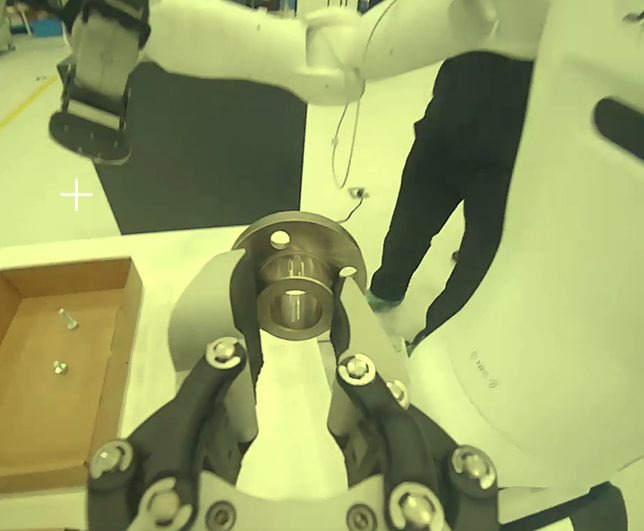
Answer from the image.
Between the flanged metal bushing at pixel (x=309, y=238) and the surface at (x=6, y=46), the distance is 688.7 cm.
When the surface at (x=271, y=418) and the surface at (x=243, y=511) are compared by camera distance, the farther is the surface at (x=271, y=418).
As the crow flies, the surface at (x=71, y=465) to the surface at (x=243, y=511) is 36.2 cm.
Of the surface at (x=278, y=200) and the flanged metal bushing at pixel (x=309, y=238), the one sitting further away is the surface at (x=278, y=200).
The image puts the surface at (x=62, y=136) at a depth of 23.3 cm.
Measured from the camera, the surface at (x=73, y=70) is 24.9 cm away.
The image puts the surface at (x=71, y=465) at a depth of 28.5 cm.
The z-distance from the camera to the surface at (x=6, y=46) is 421.9 cm.
